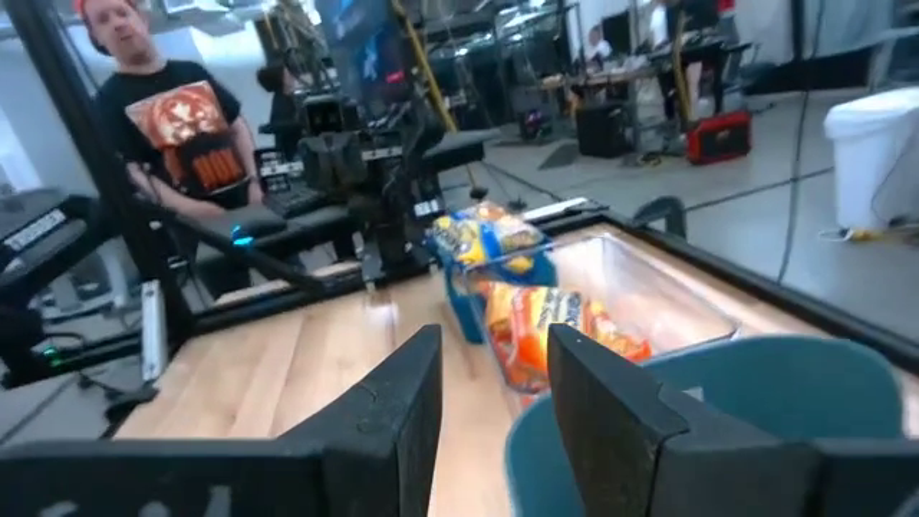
**Which side of the fingers is the blue bin at [809, 387] on, and how far over (cm)? Just the number. Count right as positive.**
+17.1

**Say the depth of the blue bin at [809, 387]. In cm, please. Just the number.**
23.9

**camera view, up or down, to get the fingers pointed at the blue bin at [809, 387]**
down

